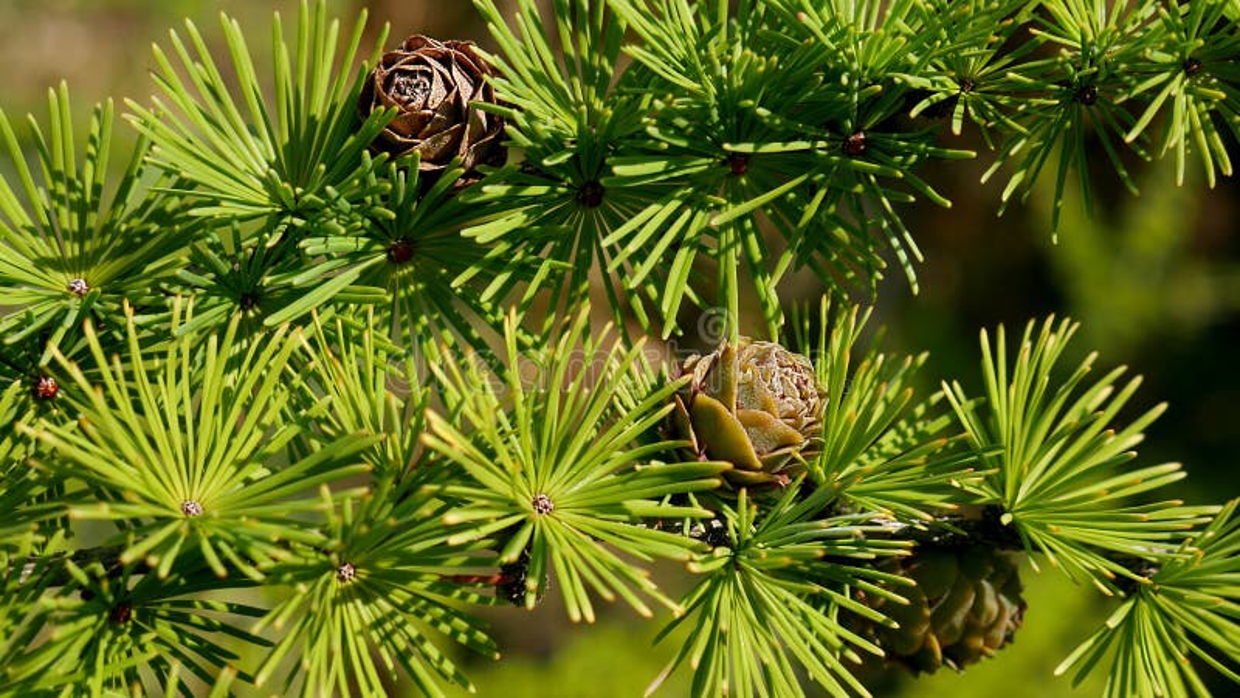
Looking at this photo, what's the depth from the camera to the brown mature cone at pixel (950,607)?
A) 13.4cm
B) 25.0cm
B
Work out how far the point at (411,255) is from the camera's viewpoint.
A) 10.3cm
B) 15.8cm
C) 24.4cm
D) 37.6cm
C
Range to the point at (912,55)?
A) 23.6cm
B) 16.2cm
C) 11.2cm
A
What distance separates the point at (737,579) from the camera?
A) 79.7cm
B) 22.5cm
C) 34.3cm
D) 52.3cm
B
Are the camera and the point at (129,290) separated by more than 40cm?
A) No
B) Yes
A
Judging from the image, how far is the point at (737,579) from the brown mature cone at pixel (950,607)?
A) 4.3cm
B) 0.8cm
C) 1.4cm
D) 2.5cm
A
